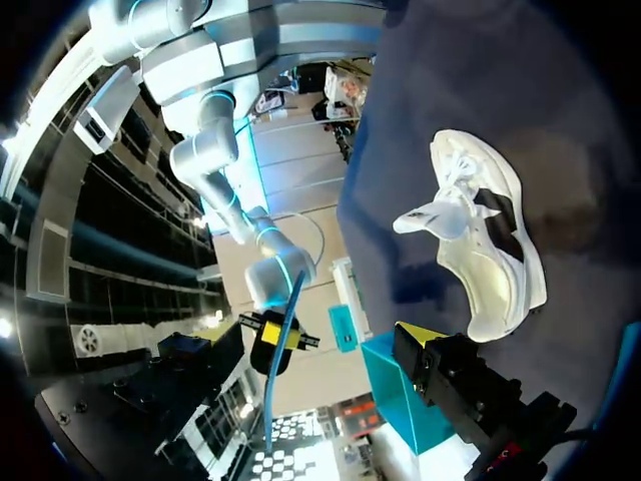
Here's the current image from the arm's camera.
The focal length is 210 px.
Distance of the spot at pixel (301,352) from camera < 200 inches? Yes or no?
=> yes
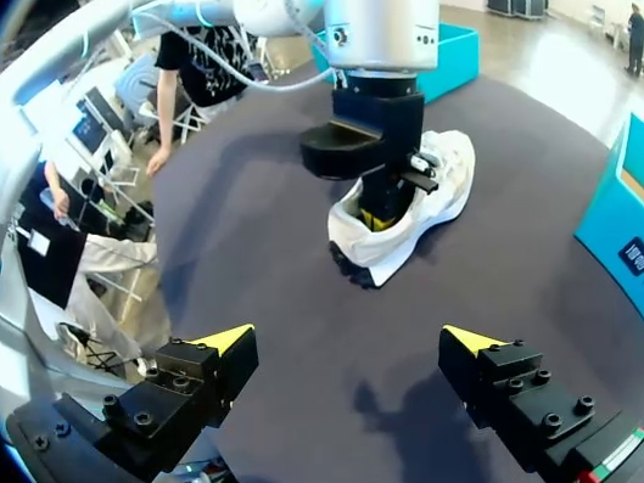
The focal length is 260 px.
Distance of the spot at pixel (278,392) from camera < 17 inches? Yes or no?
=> yes
